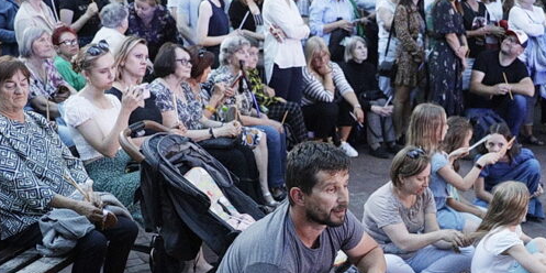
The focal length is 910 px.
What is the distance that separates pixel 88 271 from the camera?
4947 mm

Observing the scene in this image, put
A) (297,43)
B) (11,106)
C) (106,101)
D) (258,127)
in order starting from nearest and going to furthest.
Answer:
1. (11,106)
2. (106,101)
3. (258,127)
4. (297,43)

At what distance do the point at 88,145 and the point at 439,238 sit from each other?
233cm

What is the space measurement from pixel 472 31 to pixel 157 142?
5.44 meters

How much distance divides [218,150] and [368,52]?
3990 mm

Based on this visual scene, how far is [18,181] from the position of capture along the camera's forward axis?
16.5ft

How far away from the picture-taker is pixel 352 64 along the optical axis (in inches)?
393

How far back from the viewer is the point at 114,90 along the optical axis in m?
6.65

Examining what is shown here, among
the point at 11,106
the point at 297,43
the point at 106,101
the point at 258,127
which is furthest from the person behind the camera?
the point at 297,43

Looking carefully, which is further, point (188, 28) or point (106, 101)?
point (188, 28)

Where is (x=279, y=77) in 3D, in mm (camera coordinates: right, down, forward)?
(69, -564, 8898)

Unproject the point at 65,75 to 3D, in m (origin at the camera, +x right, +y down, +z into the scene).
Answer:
(-1.67, -0.49, 7.55)

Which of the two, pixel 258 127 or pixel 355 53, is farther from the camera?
pixel 355 53

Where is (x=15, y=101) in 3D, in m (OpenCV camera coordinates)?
(-1.40, -0.18, 5.11)

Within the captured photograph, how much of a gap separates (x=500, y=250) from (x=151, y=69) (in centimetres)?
460

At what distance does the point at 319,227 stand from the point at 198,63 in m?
3.62

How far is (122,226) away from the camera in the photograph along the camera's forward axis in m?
5.09

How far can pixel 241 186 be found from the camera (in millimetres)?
6818

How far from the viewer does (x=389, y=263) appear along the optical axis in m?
5.58

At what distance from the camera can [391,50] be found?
32.7ft

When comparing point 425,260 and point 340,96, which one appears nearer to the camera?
point 425,260

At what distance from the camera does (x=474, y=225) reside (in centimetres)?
633

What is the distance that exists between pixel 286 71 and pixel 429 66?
1669 mm
